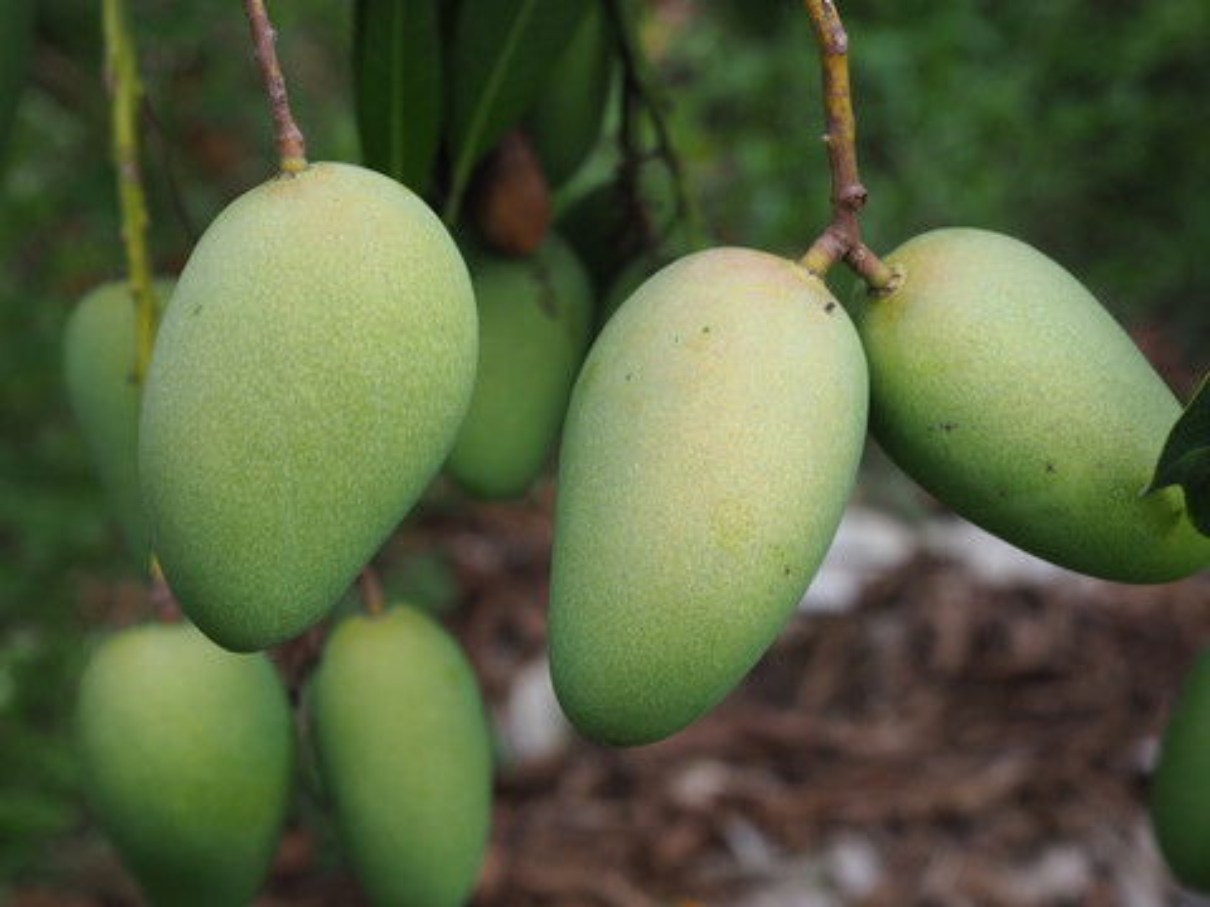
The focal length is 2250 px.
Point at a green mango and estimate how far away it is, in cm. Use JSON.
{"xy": [697, 487], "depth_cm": 50.1}
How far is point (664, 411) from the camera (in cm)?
50.9
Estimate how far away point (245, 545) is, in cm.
49.4
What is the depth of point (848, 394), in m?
0.517
